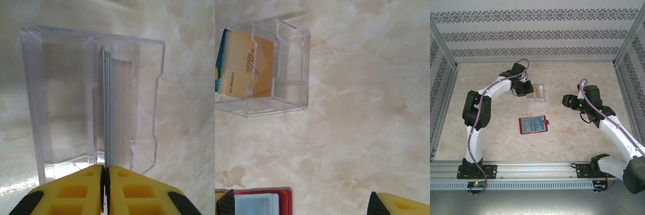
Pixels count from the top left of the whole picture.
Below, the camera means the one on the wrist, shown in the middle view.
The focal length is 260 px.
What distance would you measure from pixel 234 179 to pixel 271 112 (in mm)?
99

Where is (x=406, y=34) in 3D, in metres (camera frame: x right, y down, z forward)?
(0.088, -0.078, 0.282)

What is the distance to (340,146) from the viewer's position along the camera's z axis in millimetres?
277

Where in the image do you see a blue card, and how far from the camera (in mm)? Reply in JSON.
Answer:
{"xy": [221, 58], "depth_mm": 300}

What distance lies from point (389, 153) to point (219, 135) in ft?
0.773

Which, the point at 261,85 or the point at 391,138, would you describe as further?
the point at 261,85

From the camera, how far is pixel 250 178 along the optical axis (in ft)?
1.032

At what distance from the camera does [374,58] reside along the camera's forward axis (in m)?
0.289

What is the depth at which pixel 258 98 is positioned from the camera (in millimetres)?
288

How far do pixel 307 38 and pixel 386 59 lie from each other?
4.39 inches

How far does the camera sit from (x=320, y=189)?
27.3 centimetres

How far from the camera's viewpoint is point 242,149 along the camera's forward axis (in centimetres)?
33.3

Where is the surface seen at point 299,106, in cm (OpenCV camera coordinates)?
(-2.8, -0.1, 31.0)

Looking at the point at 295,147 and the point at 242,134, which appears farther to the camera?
the point at 242,134

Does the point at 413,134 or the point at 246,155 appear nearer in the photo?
the point at 413,134

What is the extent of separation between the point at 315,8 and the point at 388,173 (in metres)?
0.230

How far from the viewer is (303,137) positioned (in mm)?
300

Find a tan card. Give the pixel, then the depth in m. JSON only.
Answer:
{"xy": [249, 65], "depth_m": 0.306}

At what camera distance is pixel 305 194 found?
279 millimetres
